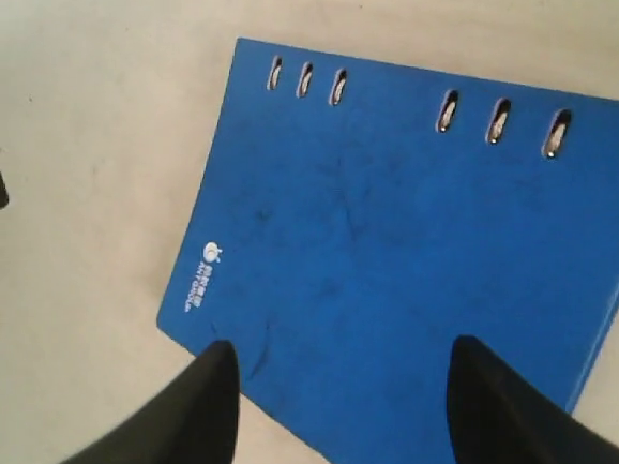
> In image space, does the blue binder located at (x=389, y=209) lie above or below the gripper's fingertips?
above
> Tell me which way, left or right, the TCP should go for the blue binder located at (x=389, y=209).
right
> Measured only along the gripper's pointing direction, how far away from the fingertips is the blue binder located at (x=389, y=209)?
91mm
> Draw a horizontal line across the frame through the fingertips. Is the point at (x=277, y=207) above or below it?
above
